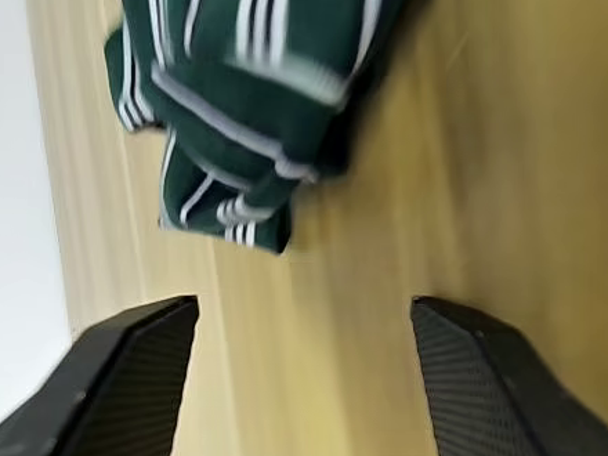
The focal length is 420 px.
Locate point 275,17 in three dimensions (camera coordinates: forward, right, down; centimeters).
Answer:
(9.5, -0.6, -4.6)

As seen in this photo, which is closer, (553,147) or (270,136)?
(553,147)

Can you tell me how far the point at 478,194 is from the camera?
0.092 meters

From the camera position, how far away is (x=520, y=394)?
5.9cm

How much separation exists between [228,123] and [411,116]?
4.4cm

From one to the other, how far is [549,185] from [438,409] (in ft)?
0.161

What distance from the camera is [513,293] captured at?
8.8cm

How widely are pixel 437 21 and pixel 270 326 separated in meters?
0.112

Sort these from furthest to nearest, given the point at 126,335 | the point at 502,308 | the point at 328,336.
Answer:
the point at 328,336, the point at 502,308, the point at 126,335

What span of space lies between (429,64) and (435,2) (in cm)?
1.2

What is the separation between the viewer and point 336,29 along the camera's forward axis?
0.311ft

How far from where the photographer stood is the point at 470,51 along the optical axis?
0.091 m

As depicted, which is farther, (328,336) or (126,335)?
(328,336)

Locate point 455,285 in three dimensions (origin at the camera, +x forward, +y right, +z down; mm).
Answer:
(97, 35, 14)

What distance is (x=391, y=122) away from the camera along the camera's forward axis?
0.106 metres

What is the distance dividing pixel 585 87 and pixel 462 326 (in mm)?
48

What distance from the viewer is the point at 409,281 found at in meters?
0.107

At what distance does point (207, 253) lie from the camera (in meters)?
0.190

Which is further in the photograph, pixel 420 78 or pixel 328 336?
pixel 328 336

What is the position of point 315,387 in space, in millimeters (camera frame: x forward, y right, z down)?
(139, 4, 55)

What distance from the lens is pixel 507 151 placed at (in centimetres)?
8.7

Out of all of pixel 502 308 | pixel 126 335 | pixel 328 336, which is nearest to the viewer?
pixel 126 335
